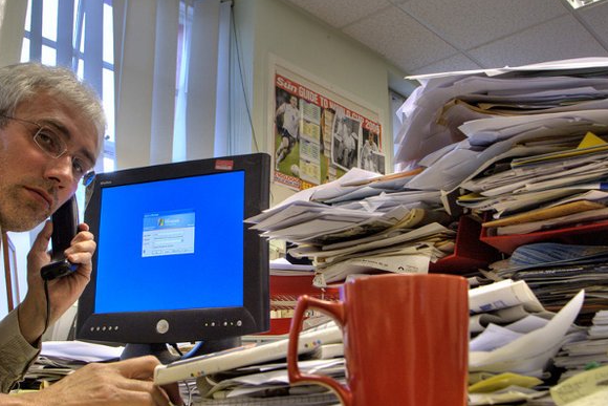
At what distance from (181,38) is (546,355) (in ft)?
8.22

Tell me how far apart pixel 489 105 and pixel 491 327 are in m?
0.44

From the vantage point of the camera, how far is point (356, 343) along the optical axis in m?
0.46

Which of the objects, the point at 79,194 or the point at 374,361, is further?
the point at 79,194

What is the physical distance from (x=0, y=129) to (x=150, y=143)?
1.28 m

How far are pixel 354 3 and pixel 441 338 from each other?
2.87m

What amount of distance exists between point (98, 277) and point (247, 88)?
5.22 feet

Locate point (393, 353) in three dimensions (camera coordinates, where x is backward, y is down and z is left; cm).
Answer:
(-44, 10, -6)

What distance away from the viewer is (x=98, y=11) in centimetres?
241

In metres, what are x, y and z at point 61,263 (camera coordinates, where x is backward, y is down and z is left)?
(-1.25, 0.12, 0.46)

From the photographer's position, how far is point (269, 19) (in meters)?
3.02

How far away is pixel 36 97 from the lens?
4.06 ft

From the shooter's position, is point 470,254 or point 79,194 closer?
point 470,254

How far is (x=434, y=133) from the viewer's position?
1.02m

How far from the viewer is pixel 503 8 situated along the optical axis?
3161 mm

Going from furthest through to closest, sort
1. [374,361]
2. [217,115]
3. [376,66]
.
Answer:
[376,66]
[217,115]
[374,361]

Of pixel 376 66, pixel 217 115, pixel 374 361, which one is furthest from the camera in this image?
pixel 376 66

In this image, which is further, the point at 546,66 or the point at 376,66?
the point at 376,66

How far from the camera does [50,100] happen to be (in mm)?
1248

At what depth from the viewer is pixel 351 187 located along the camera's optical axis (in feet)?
3.29

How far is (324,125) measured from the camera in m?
3.14

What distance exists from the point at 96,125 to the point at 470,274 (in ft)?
2.65

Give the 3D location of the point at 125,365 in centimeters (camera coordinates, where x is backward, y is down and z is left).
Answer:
(-83, 21, 23)
